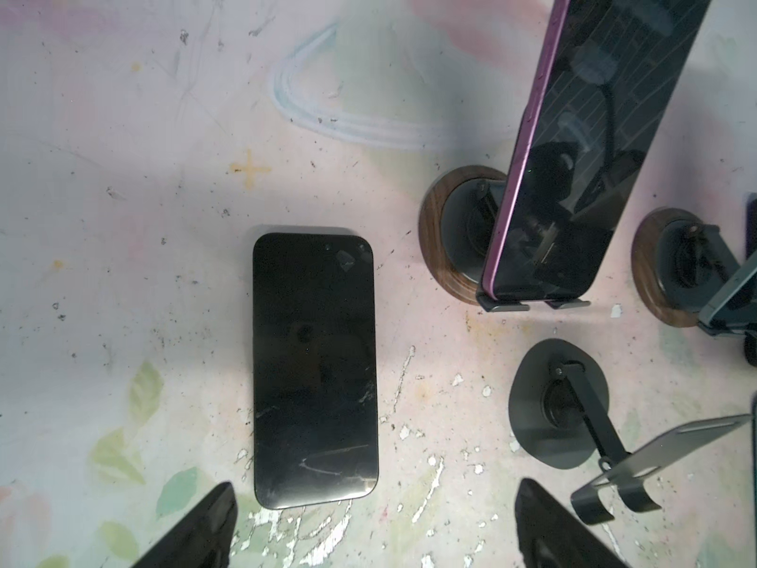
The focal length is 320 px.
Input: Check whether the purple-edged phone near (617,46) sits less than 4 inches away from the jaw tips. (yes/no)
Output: No
